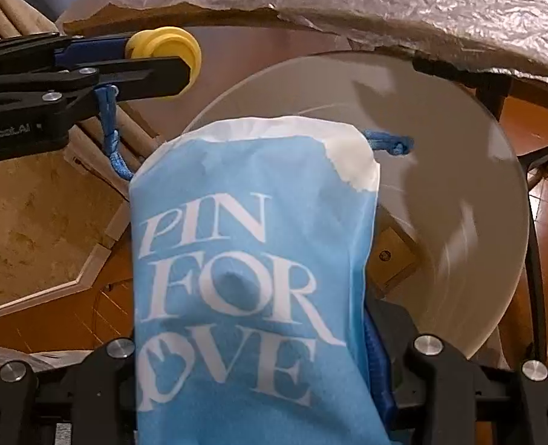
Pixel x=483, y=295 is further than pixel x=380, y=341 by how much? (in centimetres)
approximately 10.9 centimetres
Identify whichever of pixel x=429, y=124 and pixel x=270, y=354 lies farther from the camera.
pixel x=429, y=124
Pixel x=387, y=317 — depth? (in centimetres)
approximately 9.3 centimetres
